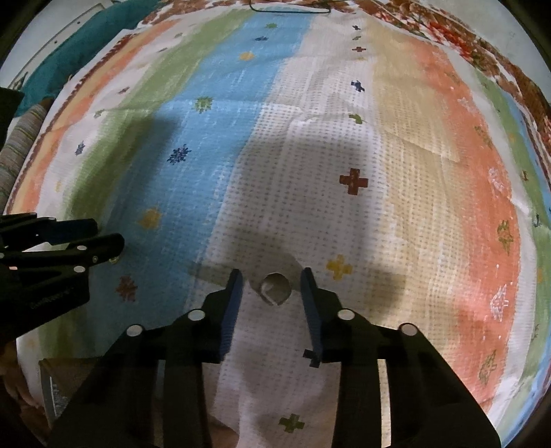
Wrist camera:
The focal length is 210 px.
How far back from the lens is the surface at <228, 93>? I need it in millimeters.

175 millimeters

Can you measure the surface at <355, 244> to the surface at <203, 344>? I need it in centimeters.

10.3 centimeters

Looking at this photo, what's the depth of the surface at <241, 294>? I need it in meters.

0.110 meters

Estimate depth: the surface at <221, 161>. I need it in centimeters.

15.1 centimeters

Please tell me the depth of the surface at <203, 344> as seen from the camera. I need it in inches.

2.4 inches

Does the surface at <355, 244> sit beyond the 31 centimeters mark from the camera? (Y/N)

N

